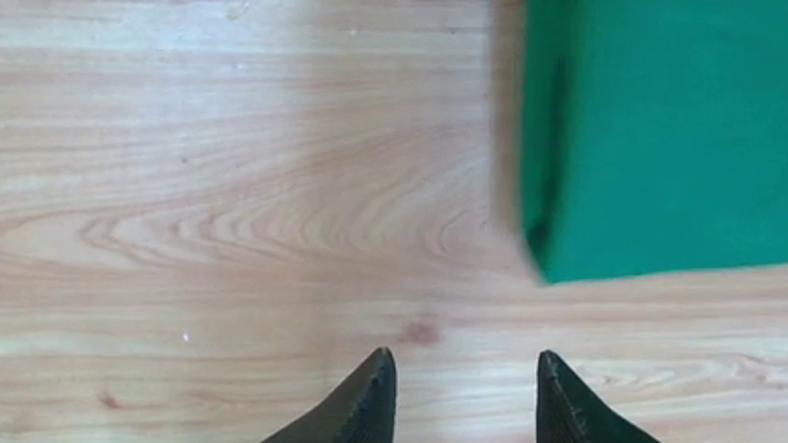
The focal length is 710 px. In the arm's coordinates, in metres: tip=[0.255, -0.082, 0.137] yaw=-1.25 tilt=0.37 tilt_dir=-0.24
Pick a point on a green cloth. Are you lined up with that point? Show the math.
Green cloth: pixel (783, 22)
Going straight down, the gripper lands at: (395, 145)
Offset right in the picture: about 0.134 m
Offset up in the picture: about 0.042 m
Picture right, in the arm's axes = (cos(yaw), sin(yaw)) = (cos(-1.25), sin(-1.25)) = (0.315, -0.949)
Picture up, in the arm's axes = (-sin(yaw), cos(yaw)) = (0.949, 0.315)
Move = offset right * picture right + offset up * picture up = 0.134 * (0.315, -0.949) + 0.042 * (0.949, 0.315) = (0.082, -0.114) m
New position = tip + move = (0.255, -0.082) + (0.082, -0.114) = (0.337, -0.196) m
Distance to move = sqrt(0.082^2 + (-0.114)^2) = 0.140 m
Lined up (within 0.02 m)? 0.140 >= 0.02, so no
